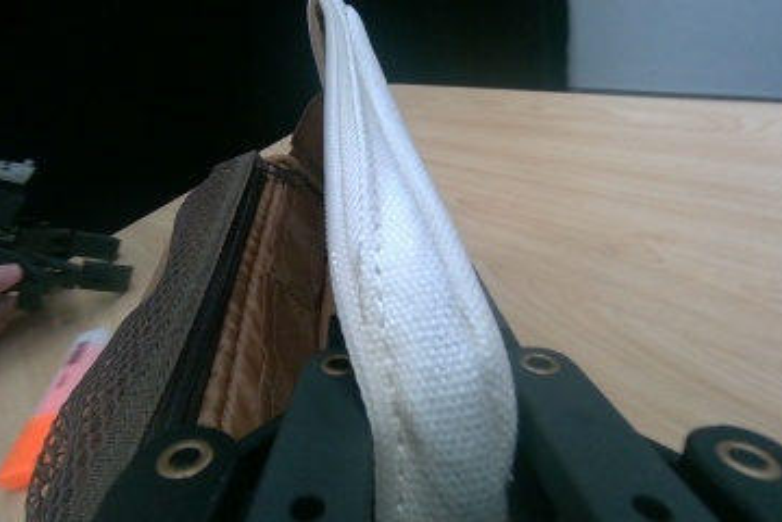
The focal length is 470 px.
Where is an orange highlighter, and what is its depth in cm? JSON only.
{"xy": [11, 477], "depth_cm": 26.1}
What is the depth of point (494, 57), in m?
1.47
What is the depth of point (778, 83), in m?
1.38
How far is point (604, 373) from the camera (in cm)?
21.9
